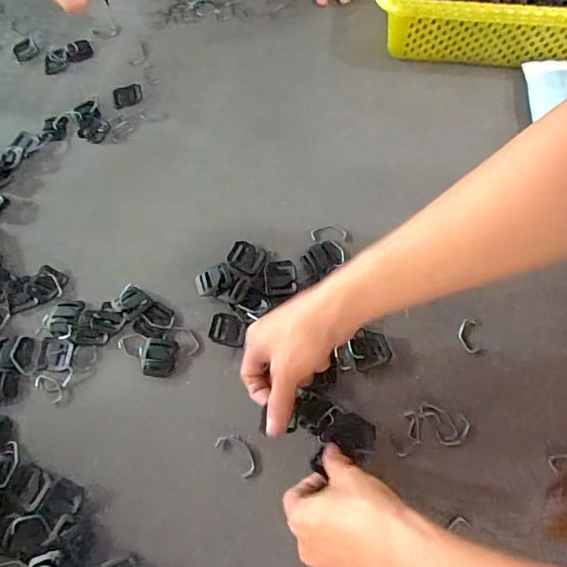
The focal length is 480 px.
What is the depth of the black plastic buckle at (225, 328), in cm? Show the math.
Edges: (209, 327), (245, 334)
Physical size ≈ 3.4 cm
Apparent size = √((245 − 209)² + (334 − 327)²) = 37 px
Distance from the camera = focal length × physical size ÷ apparent size = 480 × 3.4 ÷ 37 = 44.1 cm
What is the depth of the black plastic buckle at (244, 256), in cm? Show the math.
Edges: (230, 250), (262, 265)
Physical size ≈ 3.6 cm
Apparent size = √((262 − 230)² + (265 − 250)²) = 35 px
Distance from the camera = focal length × physical size ÷ apparent size = 480 × 3.6 ÷ 35 = 49.4 cm
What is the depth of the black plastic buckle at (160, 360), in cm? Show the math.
Edges: (162, 337), (162, 378)
Physical size ≈ 3.8 cm
Apparent size = 378 − 337 = 41 px
Distance from the camera = focal length × physical size ÷ apparent size = 480 × 3.8 ÷ 41 = 44.5 cm
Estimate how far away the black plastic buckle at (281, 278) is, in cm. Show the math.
Edges: (281, 260), (281, 297)
Physical size ≈ 3.7 cm
Apparent size = 297 − 260 = 37 px
Distance from the camera = focal length × physical size ÷ apparent size = 480 × 3.7 ÷ 37 = 48.0 cm
